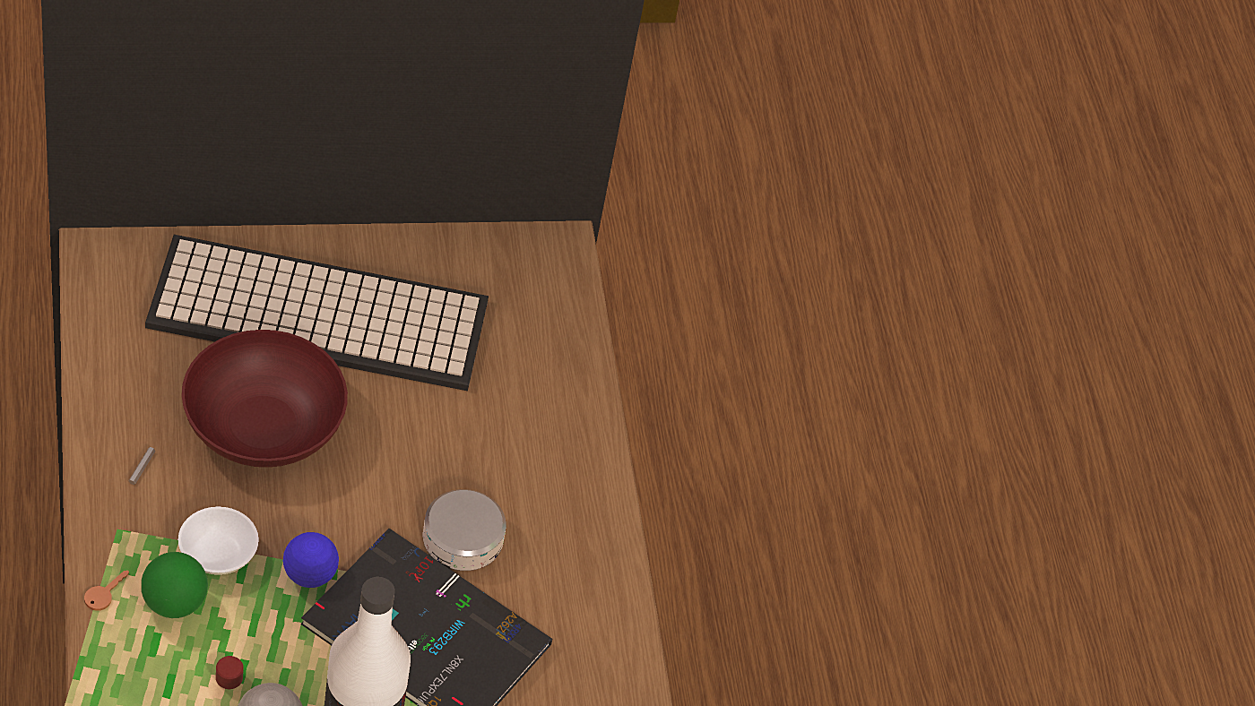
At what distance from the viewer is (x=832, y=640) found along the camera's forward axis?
12.463 ft

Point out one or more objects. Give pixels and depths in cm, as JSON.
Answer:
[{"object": "bowl", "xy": [219, 539], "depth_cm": 289.9}, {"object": "key", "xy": [102, 594], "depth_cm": 284.0}]

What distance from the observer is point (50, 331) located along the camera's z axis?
3.940 meters

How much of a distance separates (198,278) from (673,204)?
1.285 m

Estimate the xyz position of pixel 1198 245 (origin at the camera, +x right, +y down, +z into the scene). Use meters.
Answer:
(0.885, -0.167, 4.345)

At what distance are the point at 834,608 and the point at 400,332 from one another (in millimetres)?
990

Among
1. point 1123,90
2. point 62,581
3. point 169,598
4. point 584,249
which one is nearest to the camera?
point 169,598

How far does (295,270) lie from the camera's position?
312.2 cm

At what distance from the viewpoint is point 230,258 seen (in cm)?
311.5

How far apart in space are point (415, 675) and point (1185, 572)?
150.8cm

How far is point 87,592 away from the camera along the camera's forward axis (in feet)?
9.312

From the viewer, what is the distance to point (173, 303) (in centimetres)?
306.6

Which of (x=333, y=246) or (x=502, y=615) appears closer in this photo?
(x=502, y=615)

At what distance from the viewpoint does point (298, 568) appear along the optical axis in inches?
111.98

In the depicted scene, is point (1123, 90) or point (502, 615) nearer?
point (502, 615)

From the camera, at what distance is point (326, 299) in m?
3.098

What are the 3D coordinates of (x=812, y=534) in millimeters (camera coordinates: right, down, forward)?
(258, 253, 3903)

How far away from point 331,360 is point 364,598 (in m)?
0.524
